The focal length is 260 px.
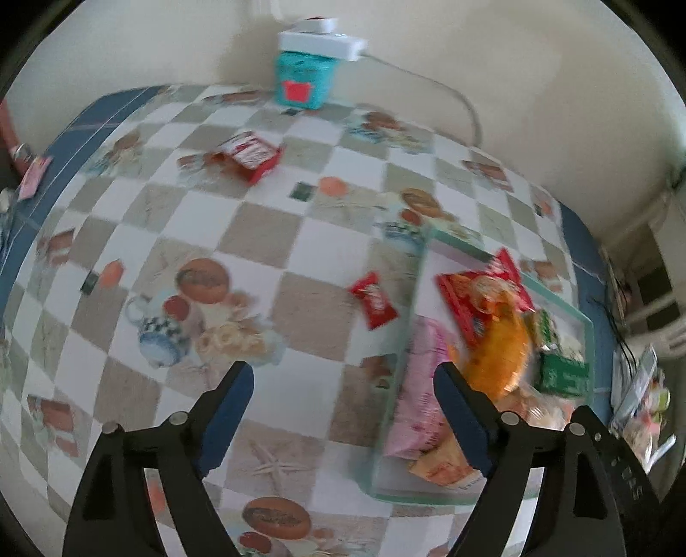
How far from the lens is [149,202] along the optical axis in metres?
0.214

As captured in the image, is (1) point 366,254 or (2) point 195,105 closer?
(1) point 366,254

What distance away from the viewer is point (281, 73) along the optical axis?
261 millimetres

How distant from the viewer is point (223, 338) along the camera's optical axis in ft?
0.608

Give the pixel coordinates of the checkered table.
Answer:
(300, 240)

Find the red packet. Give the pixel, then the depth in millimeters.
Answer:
(373, 300), 207 millimeters

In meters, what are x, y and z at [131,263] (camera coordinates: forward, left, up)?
(0.188, 0.197, 0.029)

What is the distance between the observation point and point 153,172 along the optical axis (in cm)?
22.9

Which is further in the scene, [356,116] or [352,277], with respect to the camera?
[356,116]

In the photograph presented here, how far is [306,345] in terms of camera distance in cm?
19.7

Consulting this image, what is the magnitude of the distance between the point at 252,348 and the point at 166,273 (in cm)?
10.4

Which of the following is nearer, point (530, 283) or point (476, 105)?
point (530, 283)

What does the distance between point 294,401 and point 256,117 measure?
1.169ft

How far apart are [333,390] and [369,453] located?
0.058 metres

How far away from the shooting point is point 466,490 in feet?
0.553

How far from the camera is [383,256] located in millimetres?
242

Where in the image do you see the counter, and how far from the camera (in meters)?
(266, 240), 0.224 meters

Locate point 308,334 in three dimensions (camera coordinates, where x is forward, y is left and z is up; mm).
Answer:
(201, 25, -31)

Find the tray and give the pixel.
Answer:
(417, 310)

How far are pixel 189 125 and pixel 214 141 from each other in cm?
7.3

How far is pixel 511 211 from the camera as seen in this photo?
0.323 m
